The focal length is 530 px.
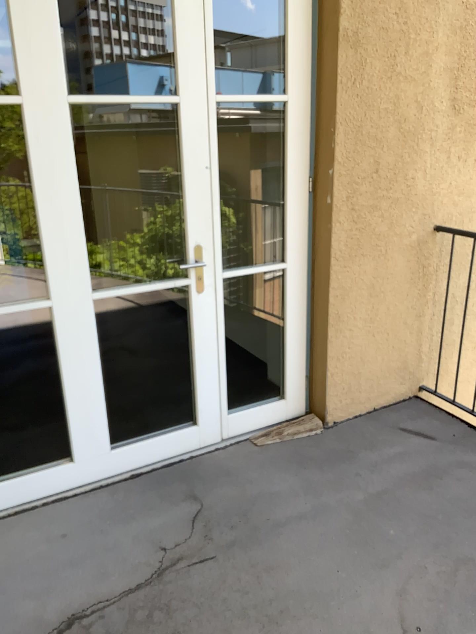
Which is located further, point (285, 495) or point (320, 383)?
point (320, 383)

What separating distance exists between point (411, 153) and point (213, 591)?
2205 mm

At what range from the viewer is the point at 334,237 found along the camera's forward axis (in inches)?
104

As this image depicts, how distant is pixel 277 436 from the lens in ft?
9.41

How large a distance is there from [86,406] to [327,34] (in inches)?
77.6

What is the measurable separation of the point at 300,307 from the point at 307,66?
115 centimetres

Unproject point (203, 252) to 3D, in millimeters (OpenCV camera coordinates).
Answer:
(-157, -268, 2479)

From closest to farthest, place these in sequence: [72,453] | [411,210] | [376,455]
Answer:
[72,453], [376,455], [411,210]

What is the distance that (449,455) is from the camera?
8.55ft

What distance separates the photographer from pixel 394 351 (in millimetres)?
3057

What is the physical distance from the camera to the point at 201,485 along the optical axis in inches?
97.0

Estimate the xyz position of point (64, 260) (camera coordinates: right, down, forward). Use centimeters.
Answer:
(-70, -20, 217)

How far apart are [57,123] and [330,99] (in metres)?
1.21

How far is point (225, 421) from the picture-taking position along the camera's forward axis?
2809 mm

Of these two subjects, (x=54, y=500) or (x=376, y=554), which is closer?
(x=376, y=554)

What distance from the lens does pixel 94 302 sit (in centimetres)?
233

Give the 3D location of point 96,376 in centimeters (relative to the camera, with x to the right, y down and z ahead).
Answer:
(-63, 30, 238)

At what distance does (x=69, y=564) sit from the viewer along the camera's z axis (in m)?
2.04

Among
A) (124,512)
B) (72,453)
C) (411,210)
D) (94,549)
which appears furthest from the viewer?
(411,210)

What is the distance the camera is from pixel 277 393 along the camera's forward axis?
2.99 metres

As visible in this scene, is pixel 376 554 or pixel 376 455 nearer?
pixel 376 554

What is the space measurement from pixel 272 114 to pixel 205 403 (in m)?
1.45

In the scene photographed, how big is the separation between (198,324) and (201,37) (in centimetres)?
126
